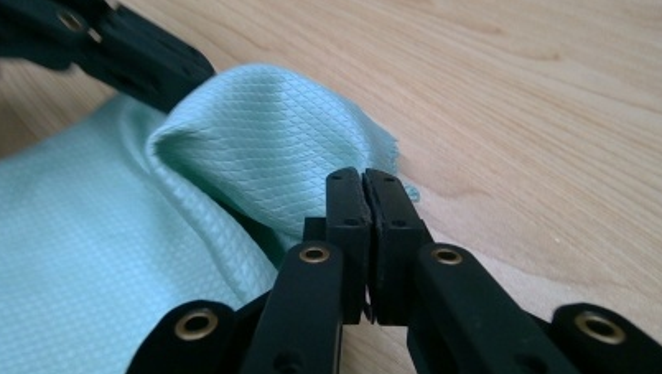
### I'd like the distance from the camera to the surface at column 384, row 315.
3.1 in or so.

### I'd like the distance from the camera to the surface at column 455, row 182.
5.7 in or so.

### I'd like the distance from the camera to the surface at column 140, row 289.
5.1 in or so.

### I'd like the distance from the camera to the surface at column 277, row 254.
4.7 in or so.

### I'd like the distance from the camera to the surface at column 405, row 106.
6.7 in or so.

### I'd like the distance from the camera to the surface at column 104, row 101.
7.2 in or so.

